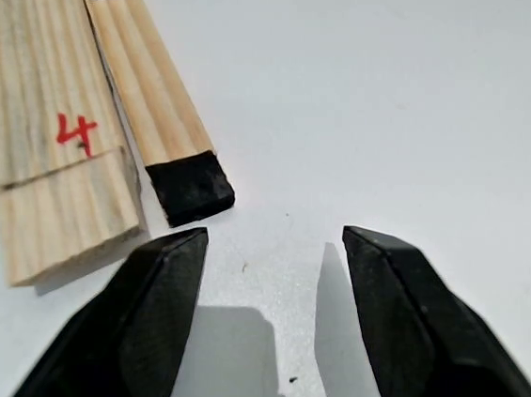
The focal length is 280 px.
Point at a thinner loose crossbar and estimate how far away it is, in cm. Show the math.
Position in the image: (157, 97)
Endpoints: (124, 106), (182, 82)
Size in pixels = √((182 − 124)² + (106 − 82)²) = 63 px
True size ≈ 2.8 cm
Depth = focal length × true size ÷ size in pixels = 280 × 2.8 ÷ 63 = 12.4 cm
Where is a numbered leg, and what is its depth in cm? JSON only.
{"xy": [53, 125], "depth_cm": 11.5}
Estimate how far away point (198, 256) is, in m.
0.092
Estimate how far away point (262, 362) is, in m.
0.102
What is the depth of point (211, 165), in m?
0.121
